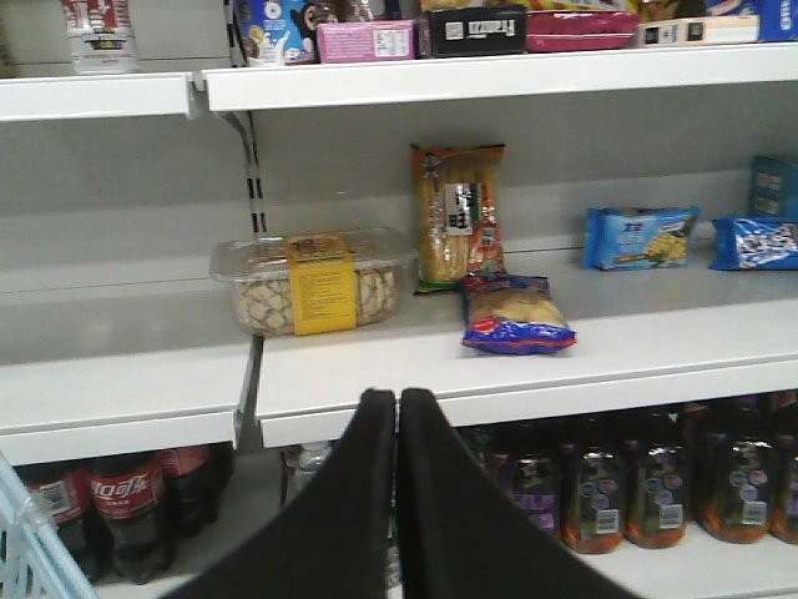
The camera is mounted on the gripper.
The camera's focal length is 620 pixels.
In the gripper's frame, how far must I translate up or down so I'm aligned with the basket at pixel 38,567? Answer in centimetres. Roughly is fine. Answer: 20 cm down
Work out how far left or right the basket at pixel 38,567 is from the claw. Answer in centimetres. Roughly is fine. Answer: 20 cm left
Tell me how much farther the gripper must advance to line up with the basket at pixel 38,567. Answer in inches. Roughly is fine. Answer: 6 in
